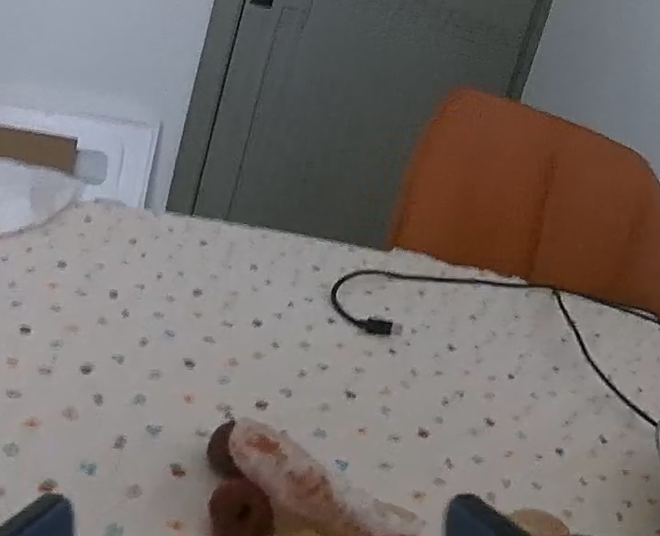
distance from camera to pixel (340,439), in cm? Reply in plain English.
It's about 32.6 centimetres away.

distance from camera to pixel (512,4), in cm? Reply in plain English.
It's about 174.6 centimetres away.

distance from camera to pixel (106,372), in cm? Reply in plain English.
It's about 31.7 centimetres away.

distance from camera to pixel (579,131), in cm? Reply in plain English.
It's about 90.5 centimetres away.

